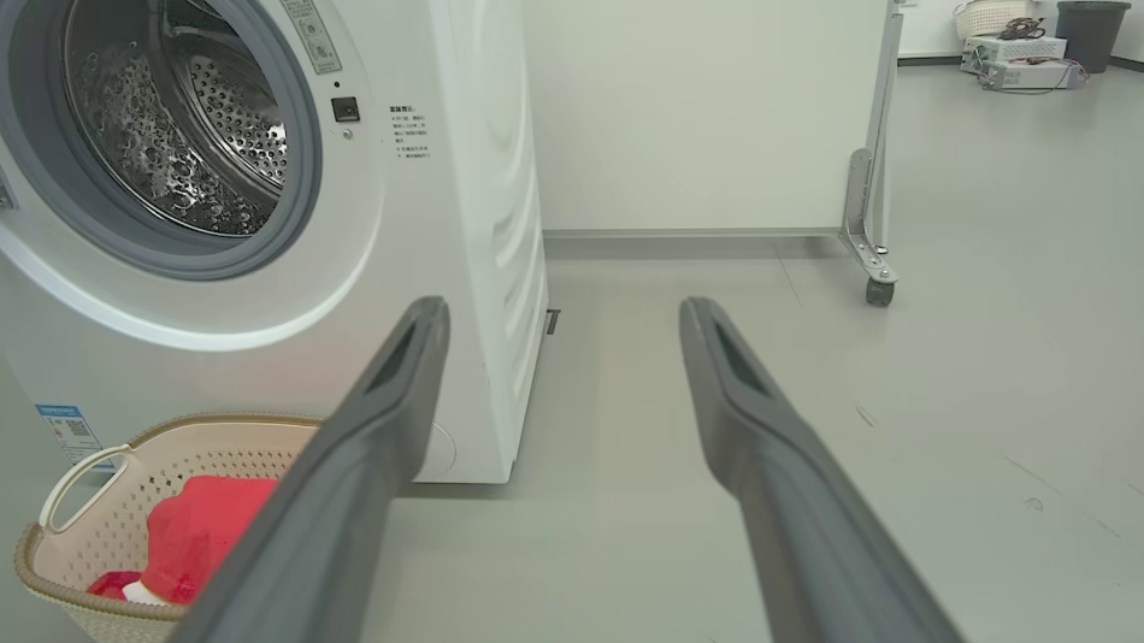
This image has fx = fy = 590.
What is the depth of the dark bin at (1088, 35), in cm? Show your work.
Actual size ~ 27.8 cm
Opposite edges: (1056, 34), (1116, 37)
Apparent size = sqrt((1116 - 1056)**2 + (37 - 34)**2) = 60 px
Depth = focal length * actual size / apparent size = 590 * 27.8 / 60 = 273.4 cm
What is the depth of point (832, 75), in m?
1.01
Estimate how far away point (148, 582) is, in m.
0.54
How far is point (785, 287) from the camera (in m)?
1.13
